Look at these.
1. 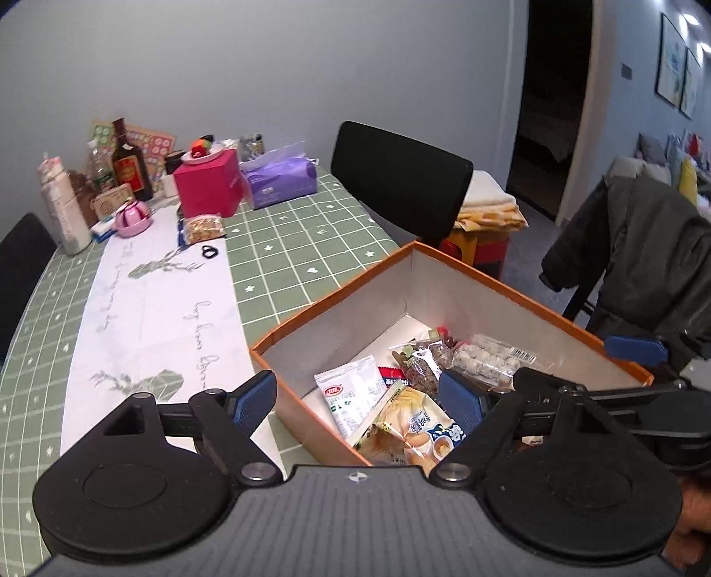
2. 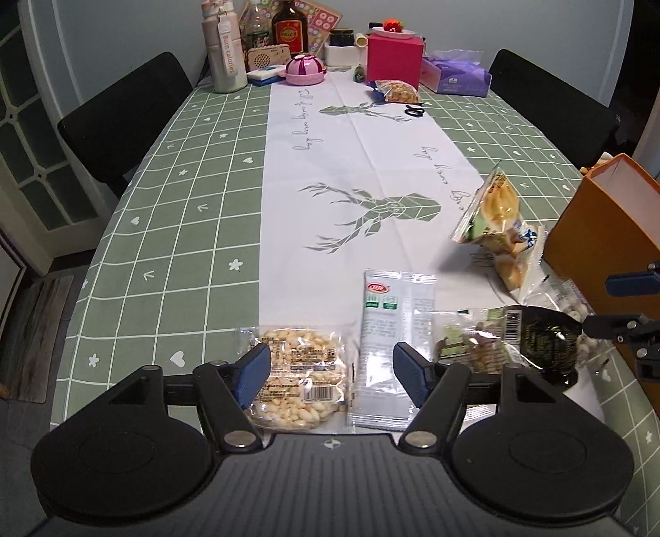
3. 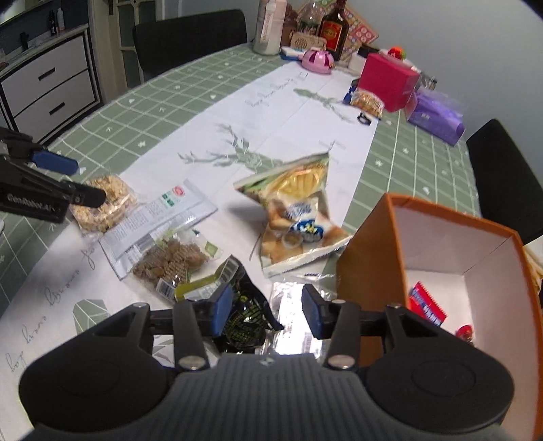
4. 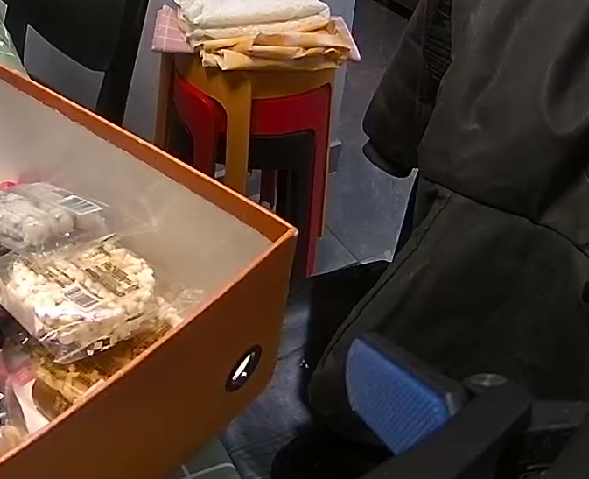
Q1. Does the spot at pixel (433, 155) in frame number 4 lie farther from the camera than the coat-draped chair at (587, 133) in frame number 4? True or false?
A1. true

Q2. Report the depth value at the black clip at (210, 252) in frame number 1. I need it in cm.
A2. The black clip at (210, 252) in frame number 1 appears at a camera distance of 54.3 centimeters.

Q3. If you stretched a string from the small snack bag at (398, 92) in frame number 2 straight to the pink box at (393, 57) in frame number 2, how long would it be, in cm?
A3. The estimated distance from the pink box at (393, 57) in frame number 2 to the small snack bag at (398, 92) in frame number 2 is 10.6 centimeters.

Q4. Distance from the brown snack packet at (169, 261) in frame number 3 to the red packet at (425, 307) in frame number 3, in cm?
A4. The straight-line distance between the red packet at (425, 307) in frame number 3 and the brown snack packet at (169, 261) in frame number 3 is 27.9 centimeters.

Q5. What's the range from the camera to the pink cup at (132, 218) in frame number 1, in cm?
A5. The distance from the camera to the pink cup at (132, 218) in frame number 1 is 58.6 centimeters.

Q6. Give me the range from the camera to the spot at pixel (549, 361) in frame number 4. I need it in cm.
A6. The scene depth at the spot at pixel (549, 361) in frame number 4 is 57.4 centimeters.

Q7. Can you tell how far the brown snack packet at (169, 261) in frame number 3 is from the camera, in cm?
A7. Measured from the camera, the brown snack packet at (169, 261) in frame number 3 is 22.5 centimeters away.

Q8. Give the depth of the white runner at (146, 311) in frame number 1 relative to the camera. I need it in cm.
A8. The white runner at (146, 311) in frame number 1 has a depth from the camera of 43.6 centimeters.

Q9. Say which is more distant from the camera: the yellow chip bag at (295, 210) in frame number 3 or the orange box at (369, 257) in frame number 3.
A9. As for the yellow chip bag at (295, 210) in frame number 3 and the orange box at (369, 257) in frame number 3, the farther away is the yellow chip bag.

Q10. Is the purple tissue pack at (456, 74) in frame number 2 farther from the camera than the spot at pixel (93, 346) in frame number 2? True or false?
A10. true

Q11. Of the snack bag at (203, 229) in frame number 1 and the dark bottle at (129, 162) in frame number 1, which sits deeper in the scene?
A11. Between the snack bag at (203, 229) in frame number 1 and the dark bottle at (129, 162) in frame number 1, the object deeper in the scene is the dark bottle.

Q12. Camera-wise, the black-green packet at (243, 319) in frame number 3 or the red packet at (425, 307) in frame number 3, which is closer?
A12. Between the red packet at (425, 307) in frame number 3 and the black-green packet at (243, 319) in frame number 3, the nearer to the camera turns out to be the black-green packet.

